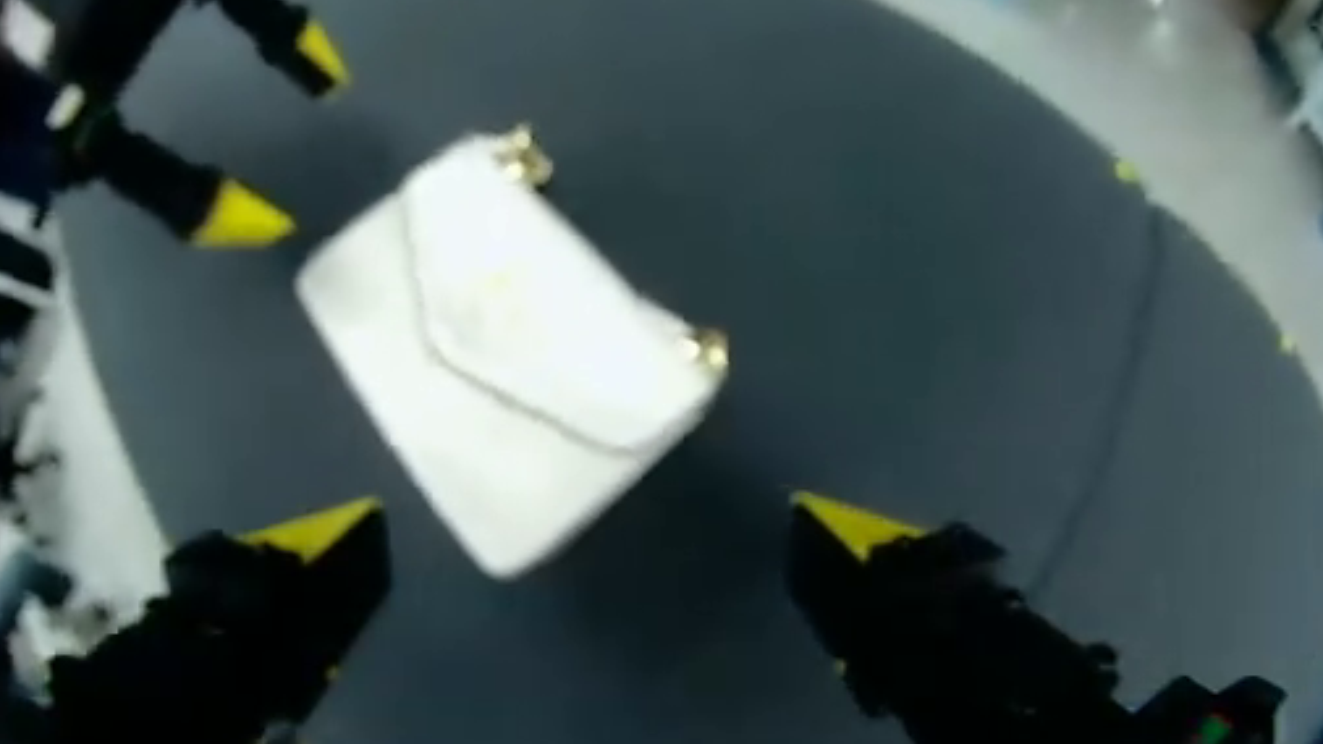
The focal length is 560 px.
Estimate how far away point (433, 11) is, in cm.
44.1
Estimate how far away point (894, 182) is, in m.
0.304
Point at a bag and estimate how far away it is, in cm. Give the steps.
Position in the image: (509, 341)
Edges: (389, 447), (599, 253)
Size in pixels = √((599 − 389)² + (447 − 253)²) = 286 px
Actual size ≈ 13.9 cm
Distance from the camera = focal length × actual size / size in pixels = 560 × 13.9 / 286 = 27.2 cm
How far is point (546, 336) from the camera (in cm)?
25.4
